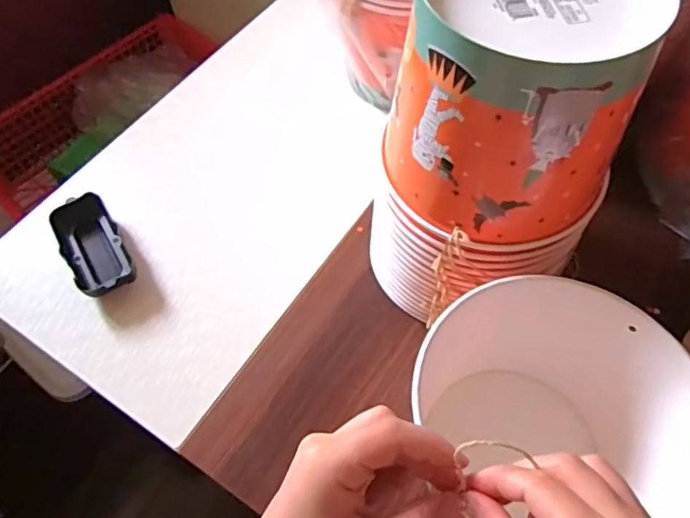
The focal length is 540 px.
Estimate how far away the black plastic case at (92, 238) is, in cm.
51.5
